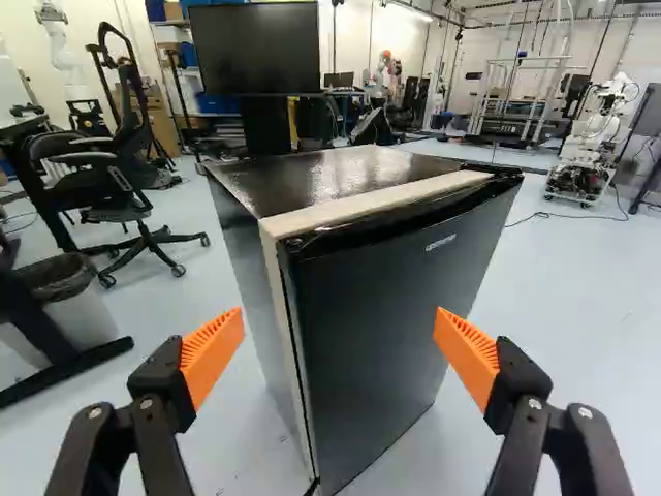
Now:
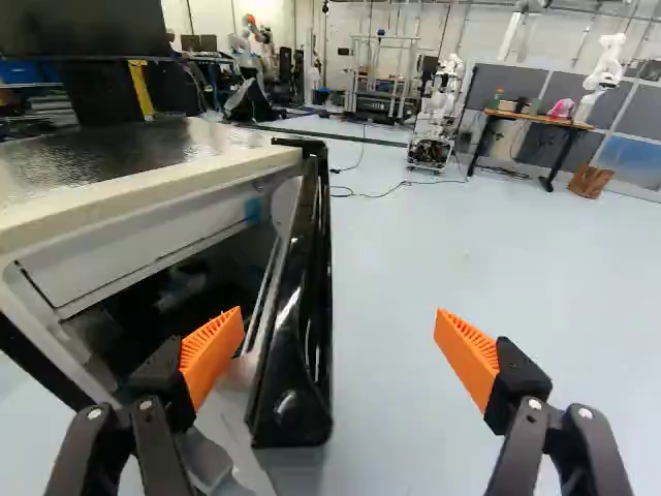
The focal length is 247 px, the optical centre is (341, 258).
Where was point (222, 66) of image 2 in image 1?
[354, 98]
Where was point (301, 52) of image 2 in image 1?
[427, 80]
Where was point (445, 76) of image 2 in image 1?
[610, 98]
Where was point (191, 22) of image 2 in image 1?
[334, 62]
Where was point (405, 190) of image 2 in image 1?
[540, 222]
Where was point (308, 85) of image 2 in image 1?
[429, 110]
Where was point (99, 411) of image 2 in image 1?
on the gripper
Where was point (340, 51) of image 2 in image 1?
[468, 75]
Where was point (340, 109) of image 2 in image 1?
[462, 132]
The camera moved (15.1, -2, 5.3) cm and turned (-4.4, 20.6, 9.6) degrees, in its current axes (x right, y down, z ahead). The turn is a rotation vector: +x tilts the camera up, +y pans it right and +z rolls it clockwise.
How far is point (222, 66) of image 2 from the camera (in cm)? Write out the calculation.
Same point in image 1: (354, 98)
Lens distortion: small
With the camera's turn undone = (354, 98) rotated by (4.4, -20.6, -9.6) degrees = (228, 65)
Shift in x = 228 - 222 = 6 px, too small to triangulate
Depth by eye: about 530.3 cm
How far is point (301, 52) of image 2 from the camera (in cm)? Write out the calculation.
Same point in image 1: (427, 80)
Lens distortion: small
With the camera's turn undone = (427, 80) rotated by (4.4, -20.6, -9.6) degrees = (305, 52)
Shift in x = 305 - 301 = 4 px, too small to triangulate
Depth by eye: about 720.1 cm
